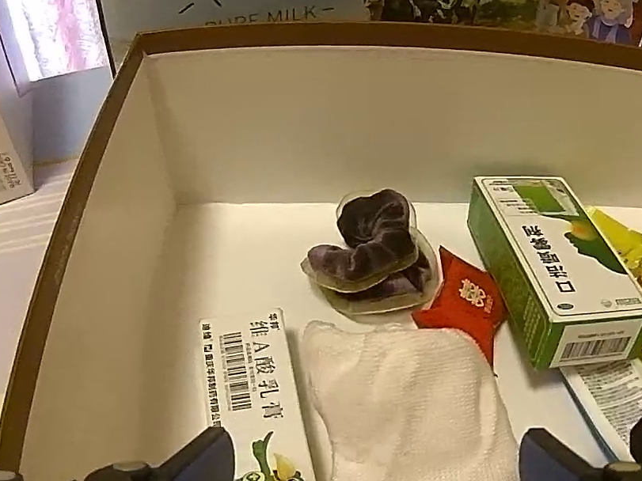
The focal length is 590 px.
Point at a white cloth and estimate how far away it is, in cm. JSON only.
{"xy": [411, 417], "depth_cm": 21.7}
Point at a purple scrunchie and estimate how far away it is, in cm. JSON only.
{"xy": [371, 251], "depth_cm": 26.8}
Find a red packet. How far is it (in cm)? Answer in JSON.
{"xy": [466, 298], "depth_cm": 27.4}
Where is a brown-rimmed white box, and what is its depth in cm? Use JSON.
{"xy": [62, 235], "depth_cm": 17.1}
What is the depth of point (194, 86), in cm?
26.3
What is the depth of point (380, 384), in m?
0.214
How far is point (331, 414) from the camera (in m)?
0.225
